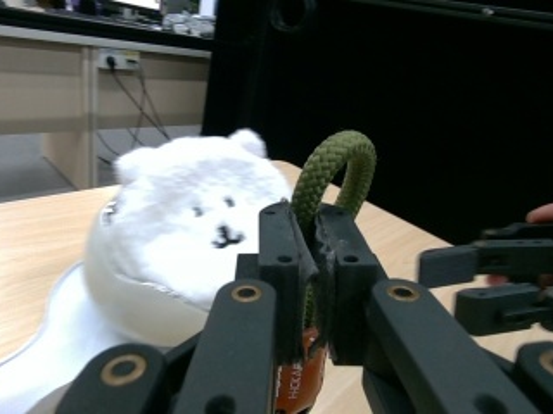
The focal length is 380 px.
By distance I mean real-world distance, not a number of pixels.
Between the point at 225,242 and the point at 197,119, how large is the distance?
1.78m

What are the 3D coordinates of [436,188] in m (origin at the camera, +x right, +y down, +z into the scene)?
(0.504, -0.057, 1.188)

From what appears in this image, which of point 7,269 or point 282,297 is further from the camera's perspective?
point 7,269

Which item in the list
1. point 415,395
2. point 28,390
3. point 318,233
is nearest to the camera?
point 415,395

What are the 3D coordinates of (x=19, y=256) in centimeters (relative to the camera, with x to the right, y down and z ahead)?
(-25.3, 4.9, 36.3)

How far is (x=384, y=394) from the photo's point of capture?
0.236 ft

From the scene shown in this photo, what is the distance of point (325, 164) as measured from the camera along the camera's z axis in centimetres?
11.1

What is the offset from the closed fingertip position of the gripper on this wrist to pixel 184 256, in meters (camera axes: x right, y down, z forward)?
(-0.069, 0.025, 0.134)

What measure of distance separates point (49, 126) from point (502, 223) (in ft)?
5.51

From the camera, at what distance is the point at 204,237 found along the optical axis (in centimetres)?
26.3

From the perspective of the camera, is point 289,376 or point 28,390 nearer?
point 289,376

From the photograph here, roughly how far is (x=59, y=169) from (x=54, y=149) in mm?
108

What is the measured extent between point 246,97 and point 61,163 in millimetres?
1078

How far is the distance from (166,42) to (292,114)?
1.768ft

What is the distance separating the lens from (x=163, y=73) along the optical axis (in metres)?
1.69

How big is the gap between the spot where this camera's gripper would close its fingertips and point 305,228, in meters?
0.008

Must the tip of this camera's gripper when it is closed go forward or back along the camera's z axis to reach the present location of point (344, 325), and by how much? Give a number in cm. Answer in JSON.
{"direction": "back", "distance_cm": 3.0}

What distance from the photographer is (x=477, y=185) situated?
3.656 feet

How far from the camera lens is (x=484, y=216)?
3.690ft

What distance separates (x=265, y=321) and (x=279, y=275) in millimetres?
17

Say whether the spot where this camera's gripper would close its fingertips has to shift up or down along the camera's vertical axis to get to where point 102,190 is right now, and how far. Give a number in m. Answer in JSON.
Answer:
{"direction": "up", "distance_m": 0.030}

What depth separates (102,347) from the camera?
27.4 cm

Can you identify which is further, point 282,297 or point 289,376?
point 289,376

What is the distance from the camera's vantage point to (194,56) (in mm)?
1750

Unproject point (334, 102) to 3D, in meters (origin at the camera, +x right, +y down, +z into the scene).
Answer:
(0.206, -0.373, 1.340)

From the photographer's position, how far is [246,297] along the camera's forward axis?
0.07 metres

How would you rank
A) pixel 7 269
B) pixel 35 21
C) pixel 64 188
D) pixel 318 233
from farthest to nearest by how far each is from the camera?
pixel 64 188 > pixel 35 21 > pixel 7 269 > pixel 318 233
